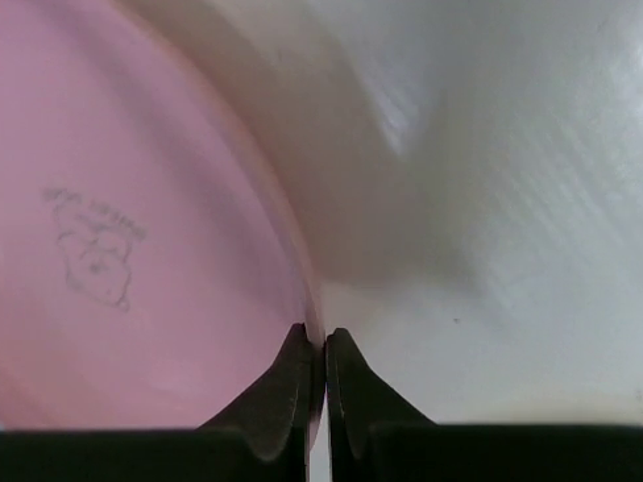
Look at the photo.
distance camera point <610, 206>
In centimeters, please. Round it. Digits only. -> 12
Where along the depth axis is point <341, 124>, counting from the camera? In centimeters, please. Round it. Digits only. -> 13
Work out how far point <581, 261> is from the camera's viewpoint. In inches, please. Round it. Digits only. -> 5
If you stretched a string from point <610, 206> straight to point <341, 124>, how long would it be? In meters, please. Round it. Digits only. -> 0.07
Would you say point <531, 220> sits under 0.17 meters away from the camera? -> Yes
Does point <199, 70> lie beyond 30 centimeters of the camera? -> No
